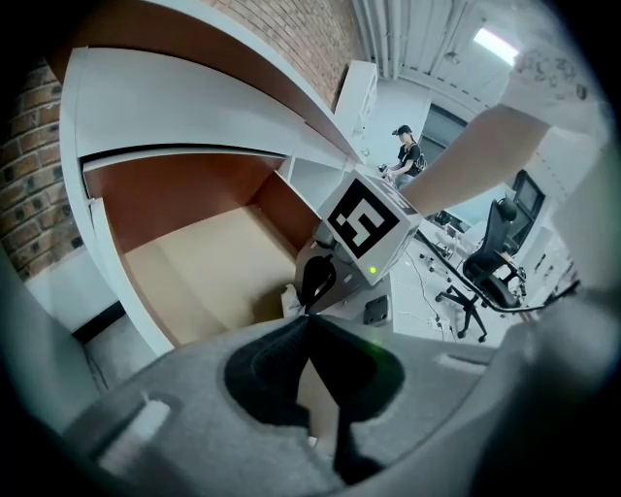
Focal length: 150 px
range delta the spot at pixel (x=418, y=267) minus the spot at pixel (x=292, y=150): 132.0 cm.
depth offset the spot at pixel (x=227, y=318) relative to the spot at pixel (x=396, y=197): 4.4 cm.
more distant of the spot at pixel (x=346, y=270) / the spot at pixel (x=353, y=247): The spot at pixel (x=346, y=270).
the spot at pixel (x=175, y=204) range from camera: 14.9 cm.
